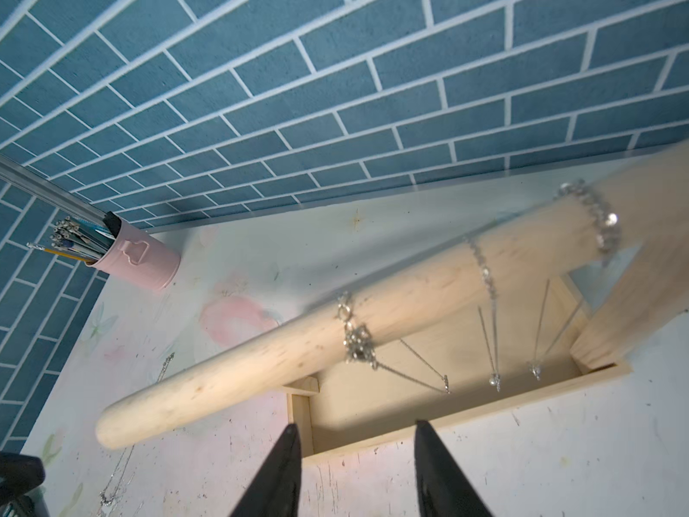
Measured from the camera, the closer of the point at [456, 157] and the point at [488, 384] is the point at [488, 384].
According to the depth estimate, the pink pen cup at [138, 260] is 0.532 m from the camera.
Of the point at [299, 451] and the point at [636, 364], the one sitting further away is the point at [636, 364].
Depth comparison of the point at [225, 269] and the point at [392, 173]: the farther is the point at [225, 269].
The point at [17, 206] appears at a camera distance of 0.626 m.
